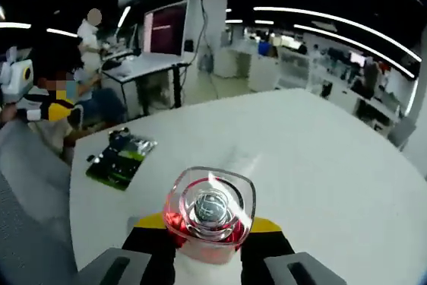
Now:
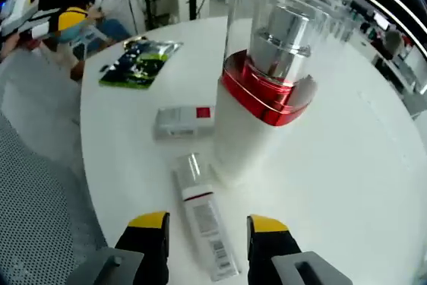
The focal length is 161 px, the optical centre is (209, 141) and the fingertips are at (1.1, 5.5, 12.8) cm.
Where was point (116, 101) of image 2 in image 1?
[99, 197]
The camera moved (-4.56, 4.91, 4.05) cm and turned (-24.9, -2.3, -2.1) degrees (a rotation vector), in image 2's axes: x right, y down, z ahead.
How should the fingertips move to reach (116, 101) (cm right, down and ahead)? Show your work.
In image 1: (99, 197)
Lens distortion: too large to triangulate
Estimated depth ≈ 21.7 cm
Right of the camera ≈ -14.7 cm
Down from the camera ≈ -6.2 cm
From the fingertips = (right, down, depth) - fingertips = (-14.7, -6.2, 21.7) - (1.1, 5.5, 12.8) = (-15.8, -11.7, 8.9) cm
If I closed now, would that point be between the fingertips? no
